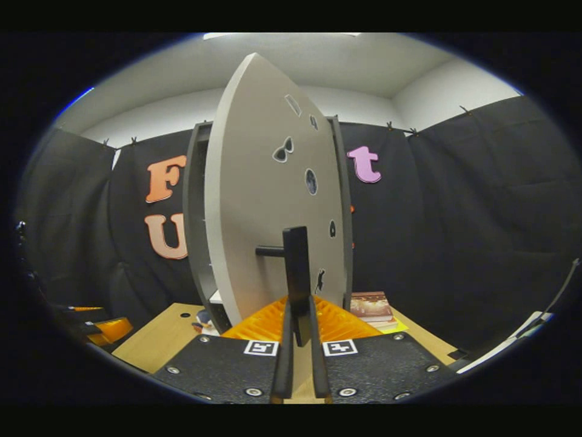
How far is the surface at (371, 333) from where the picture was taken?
0.077 m

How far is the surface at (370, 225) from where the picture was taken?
0.934 m

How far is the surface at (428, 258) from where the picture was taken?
0.904 m

